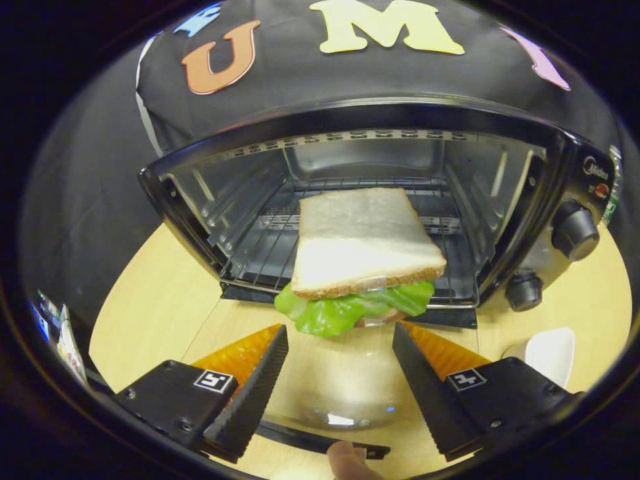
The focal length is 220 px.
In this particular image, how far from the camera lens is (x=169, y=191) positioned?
0.465 feet

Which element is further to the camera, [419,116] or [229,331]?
[229,331]

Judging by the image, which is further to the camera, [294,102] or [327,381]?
[294,102]

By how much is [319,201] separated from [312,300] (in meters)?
0.11

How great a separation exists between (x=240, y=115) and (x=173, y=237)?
1.338ft

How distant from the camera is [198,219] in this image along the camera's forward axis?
0.580 feet

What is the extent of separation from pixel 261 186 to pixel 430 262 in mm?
228

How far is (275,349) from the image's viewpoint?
0.364ft

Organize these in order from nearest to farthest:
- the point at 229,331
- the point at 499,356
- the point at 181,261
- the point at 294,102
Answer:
1. the point at 499,356
2. the point at 229,331
3. the point at 181,261
4. the point at 294,102

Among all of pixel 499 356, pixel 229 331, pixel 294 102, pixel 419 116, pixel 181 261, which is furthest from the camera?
pixel 294 102

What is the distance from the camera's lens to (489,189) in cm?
11.8

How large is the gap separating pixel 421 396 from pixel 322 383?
109 millimetres

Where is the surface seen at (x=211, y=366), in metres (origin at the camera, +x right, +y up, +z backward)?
(-0.056, -0.071, -0.079)

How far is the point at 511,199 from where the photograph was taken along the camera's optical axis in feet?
0.29

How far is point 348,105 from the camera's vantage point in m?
0.07

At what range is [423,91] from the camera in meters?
0.32

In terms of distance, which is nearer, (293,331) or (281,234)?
(293,331)

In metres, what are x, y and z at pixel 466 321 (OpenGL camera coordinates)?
(0.122, -0.078, -0.137)

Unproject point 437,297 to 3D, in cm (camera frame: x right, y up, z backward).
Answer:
(9.5, -5.3, -15.0)

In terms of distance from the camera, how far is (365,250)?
0.488ft

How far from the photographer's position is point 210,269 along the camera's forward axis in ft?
0.68

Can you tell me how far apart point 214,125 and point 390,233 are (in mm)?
659

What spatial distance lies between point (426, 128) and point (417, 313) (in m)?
0.12
